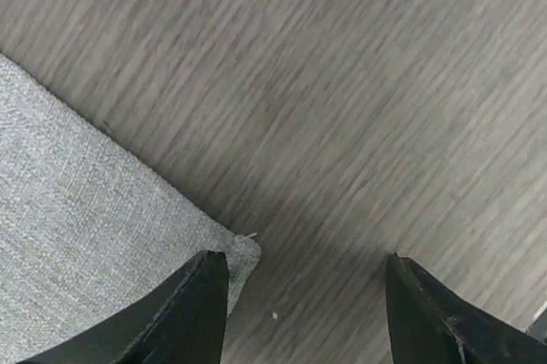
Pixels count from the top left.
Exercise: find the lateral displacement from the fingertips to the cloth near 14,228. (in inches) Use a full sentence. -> I need to move sideways to line up with the cloth near 14,228, and the move is 3.3 in to the left.
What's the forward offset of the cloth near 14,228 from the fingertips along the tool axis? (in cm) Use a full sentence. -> To be level with the cloth near 14,228, the gripper must still advance 1.5 cm.
